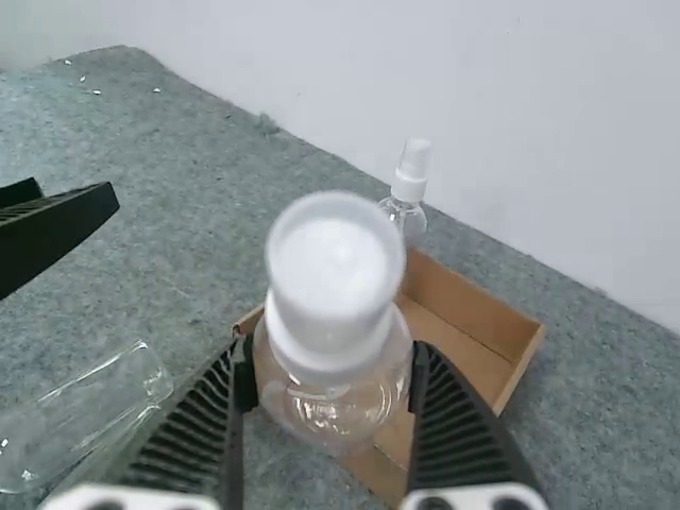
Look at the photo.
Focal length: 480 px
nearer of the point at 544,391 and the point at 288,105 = point at 544,391
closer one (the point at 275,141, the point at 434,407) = point at 434,407
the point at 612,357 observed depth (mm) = 406
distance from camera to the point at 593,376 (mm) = 387
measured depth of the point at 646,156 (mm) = 387
